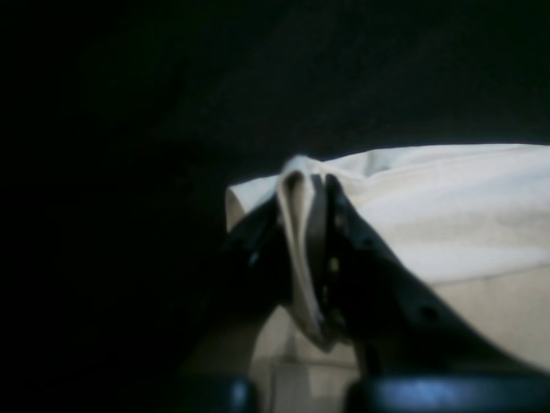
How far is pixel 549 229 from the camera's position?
0.436 ft

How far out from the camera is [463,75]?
0.153 metres

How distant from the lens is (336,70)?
0.158 metres

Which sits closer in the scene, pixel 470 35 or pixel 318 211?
pixel 318 211

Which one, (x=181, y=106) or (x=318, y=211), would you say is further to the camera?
(x=181, y=106)

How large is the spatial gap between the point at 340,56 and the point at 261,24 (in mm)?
44

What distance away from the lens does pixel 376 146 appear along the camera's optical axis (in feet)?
0.502

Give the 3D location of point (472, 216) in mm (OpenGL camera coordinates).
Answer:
(91, -5, -134)

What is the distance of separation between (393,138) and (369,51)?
4.7cm

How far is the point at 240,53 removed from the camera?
0.162 m

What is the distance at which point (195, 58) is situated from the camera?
0.535 ft

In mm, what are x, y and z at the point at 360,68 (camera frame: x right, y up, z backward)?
(44, 71, -157)

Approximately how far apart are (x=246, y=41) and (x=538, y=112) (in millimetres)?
156

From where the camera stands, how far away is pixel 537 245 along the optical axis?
0.134m

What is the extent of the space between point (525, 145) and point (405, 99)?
2.57 inches

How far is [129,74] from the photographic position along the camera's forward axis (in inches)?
6.49

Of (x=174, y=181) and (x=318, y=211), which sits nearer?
(x=318, y=211)
